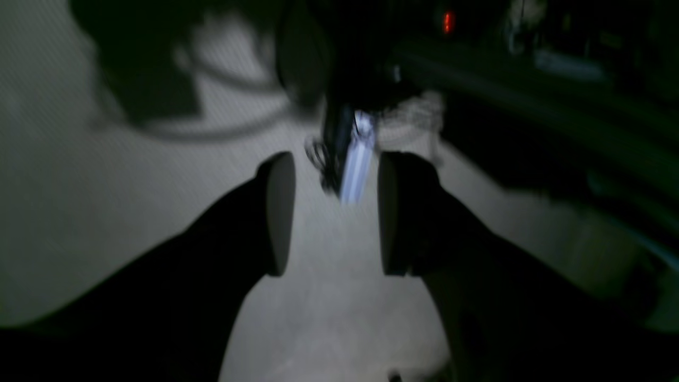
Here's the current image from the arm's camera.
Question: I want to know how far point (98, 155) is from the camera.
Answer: Point (98, 155) sits about 19.4 centimeters away.

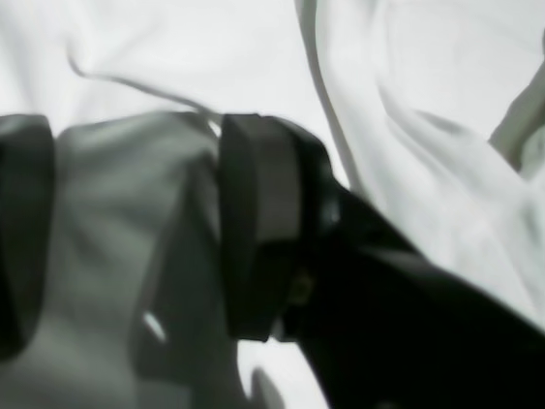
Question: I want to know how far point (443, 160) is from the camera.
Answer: Point (443, 160) sits about 18.1 centimeters away.

